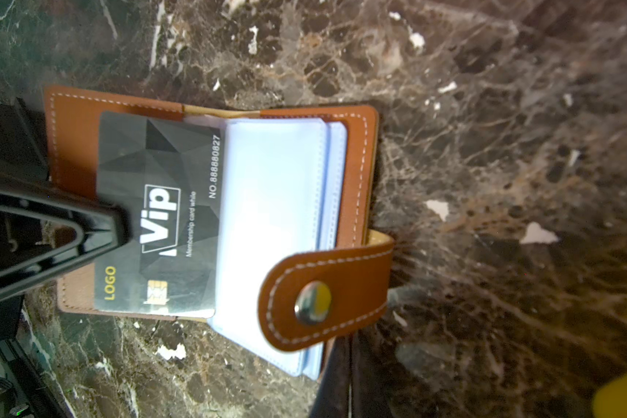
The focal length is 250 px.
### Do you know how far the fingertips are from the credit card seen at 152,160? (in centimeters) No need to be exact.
11 centimeters.

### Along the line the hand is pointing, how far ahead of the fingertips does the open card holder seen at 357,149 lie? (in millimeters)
25 millimeters.

